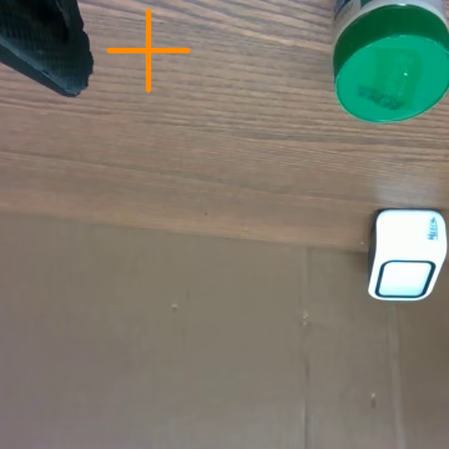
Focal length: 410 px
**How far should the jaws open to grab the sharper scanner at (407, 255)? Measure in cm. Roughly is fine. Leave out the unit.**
10

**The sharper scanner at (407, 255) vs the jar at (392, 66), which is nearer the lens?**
jar

